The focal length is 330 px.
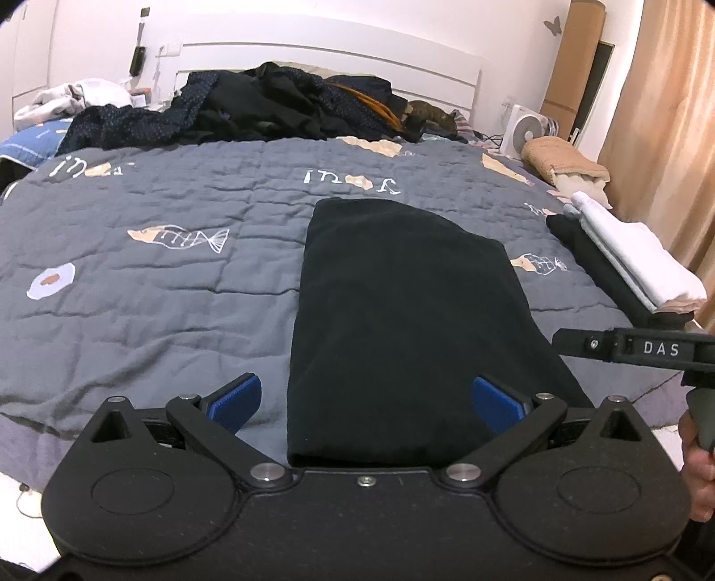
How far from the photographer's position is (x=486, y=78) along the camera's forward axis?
5.455 ft

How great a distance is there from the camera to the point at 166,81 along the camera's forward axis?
1.36 m

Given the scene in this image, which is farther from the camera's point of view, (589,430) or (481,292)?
(481,292)

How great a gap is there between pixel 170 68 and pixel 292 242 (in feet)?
6.02

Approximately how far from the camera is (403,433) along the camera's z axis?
19.6 cm

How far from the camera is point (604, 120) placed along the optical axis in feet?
4.42

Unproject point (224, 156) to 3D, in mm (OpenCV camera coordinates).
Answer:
(-293, -284, 601)

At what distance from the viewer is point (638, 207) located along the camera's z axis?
118.7cm

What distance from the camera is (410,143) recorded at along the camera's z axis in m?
1.06

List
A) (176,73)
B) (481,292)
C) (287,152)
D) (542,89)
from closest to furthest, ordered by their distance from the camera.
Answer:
(481,292) → (287,152) → (176,73) → (542,89)

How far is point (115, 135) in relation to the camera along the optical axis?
515 mm

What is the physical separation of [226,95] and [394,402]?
2.710 ft

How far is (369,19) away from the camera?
1353 mm

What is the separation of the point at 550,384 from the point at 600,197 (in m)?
1.60

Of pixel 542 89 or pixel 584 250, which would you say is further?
pixel 542 89

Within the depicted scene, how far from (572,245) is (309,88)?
826 mm

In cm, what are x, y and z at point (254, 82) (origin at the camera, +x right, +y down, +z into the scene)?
(-30.1, -56.7, 72.9)

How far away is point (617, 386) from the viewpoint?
314 millimetres

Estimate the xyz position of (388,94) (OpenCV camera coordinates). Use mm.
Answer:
(78, -728, 1062)

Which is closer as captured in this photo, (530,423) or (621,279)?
(530,423)

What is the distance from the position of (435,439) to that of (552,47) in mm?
2534

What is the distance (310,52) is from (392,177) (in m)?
1.29

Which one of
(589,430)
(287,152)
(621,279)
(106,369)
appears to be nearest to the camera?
(589,430)
